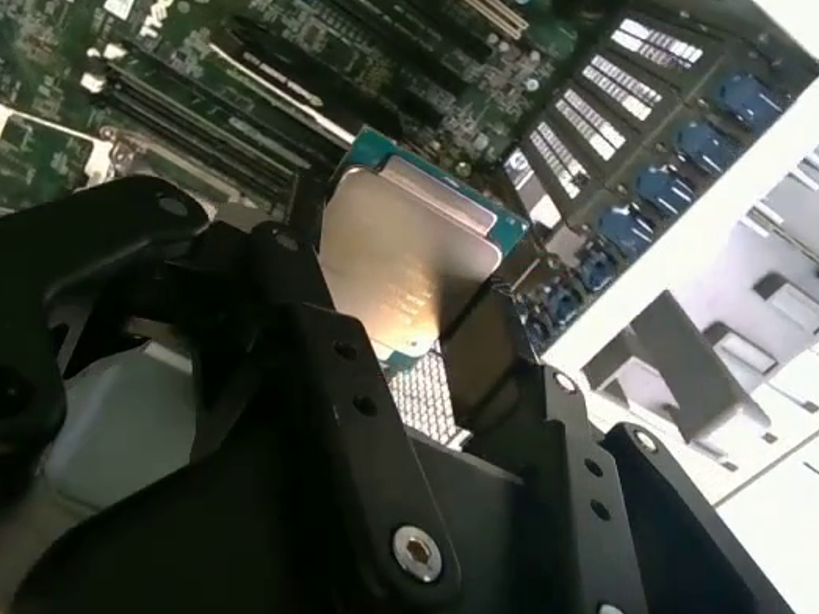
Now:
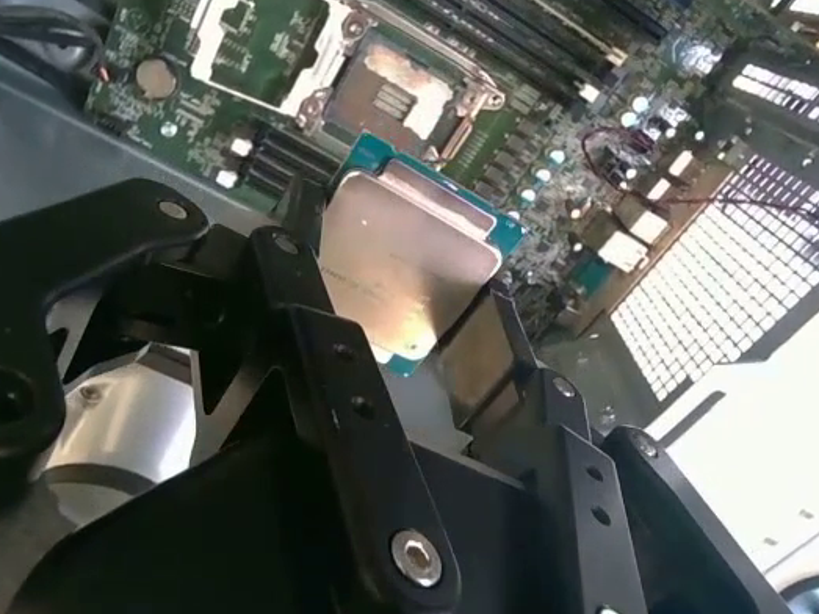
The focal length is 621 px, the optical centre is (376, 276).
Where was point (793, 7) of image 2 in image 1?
[506, 165]
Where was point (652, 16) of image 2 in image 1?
hidden
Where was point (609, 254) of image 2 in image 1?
hidden
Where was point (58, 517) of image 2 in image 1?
on the gripper
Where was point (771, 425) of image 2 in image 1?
hidden
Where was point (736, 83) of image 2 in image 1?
hidden
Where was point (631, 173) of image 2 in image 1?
hidden
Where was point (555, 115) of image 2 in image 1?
hidden
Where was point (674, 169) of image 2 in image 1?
hidden
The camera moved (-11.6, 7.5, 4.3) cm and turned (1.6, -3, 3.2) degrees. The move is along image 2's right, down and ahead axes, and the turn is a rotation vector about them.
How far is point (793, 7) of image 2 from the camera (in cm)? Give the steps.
In image 1: (506, 165)
Lens distortion: small
Without the rotation = (506, 165) rotated by (-1.6, 3, -3.2) degrees = (534, 174)
Disparity in x = 534 - 793 = -259 px
Pixels from centre = 534 - 376 = 158 px
Depth = (focal length * move right - pixels from centre * move ahead) / disparity = (621 * (-11.6) - 158 * 4.3) / (-259) = (-7203.6 - 679.4) / (-259) = -7883 / (-259) = 30.4 cm
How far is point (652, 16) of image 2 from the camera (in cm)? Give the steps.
In image 1: hidden, so can't triangulate
Depth by eye ~ 30.8 cm
